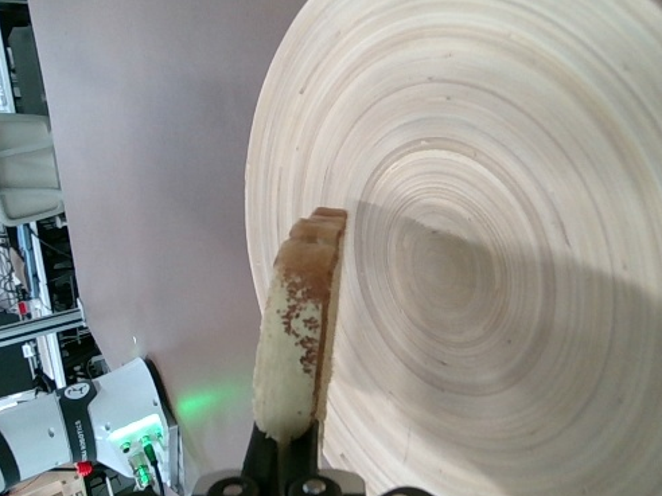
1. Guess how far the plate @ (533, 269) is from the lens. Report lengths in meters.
0.224 meters
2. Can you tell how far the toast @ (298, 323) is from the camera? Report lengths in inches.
5.8 inches
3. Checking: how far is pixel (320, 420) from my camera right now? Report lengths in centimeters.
16.3 centimeters
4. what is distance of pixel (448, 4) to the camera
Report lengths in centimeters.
21.1 centimeters
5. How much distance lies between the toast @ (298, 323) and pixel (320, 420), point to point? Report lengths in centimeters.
3.6 centimeters
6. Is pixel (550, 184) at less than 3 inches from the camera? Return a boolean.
false
